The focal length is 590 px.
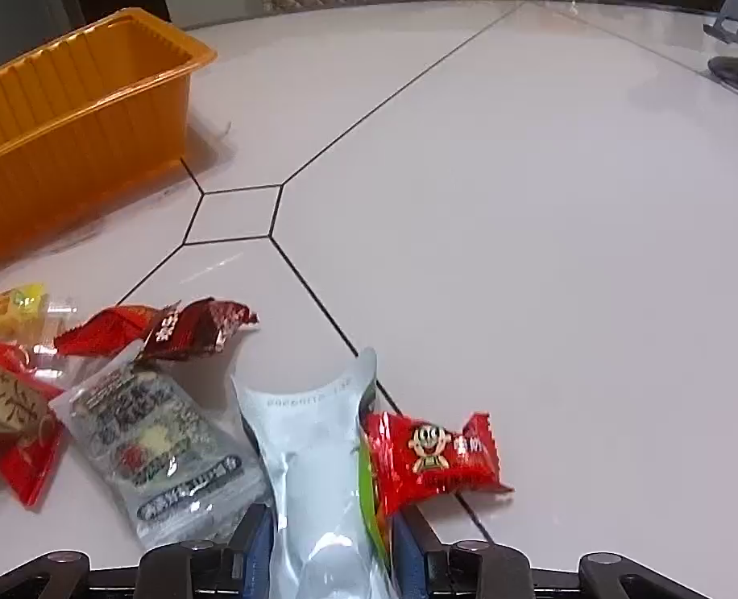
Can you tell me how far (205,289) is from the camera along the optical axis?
26.4cm

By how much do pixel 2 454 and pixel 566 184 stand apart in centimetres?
28.7

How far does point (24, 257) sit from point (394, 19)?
0.384 meters

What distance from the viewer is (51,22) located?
2.590 m

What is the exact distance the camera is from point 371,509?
0.450 ft

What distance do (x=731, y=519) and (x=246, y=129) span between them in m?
0.344

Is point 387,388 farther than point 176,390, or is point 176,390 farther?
point 387,388

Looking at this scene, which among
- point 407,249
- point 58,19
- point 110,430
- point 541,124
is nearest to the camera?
point 110,430

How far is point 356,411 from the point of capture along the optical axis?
0.168m

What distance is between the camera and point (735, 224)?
0.880ft

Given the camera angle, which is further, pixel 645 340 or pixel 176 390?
pixel 645 340

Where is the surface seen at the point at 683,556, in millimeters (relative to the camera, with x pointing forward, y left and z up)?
(156, -99, -76)

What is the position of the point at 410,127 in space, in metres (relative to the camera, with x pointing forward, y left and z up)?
(0.354, -0.026, 0.104)

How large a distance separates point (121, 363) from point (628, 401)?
0.185 m

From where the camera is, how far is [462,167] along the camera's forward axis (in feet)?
1.038

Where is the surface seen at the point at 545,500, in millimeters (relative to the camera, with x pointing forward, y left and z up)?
(177, -56, -62)

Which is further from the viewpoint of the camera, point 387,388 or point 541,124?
point 541,124

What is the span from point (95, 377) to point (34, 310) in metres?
0.081

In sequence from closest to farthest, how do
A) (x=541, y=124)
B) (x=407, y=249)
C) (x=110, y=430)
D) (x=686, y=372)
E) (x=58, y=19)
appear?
(x=110, y=430) → (x=686, y=372) → (x=407, y=249) → (x=541, y=124) → (x=58, y=19)

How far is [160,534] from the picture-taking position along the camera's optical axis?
0.156m

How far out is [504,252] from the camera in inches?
10.36

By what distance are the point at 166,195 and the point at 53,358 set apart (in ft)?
0.430

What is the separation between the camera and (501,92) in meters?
0.385
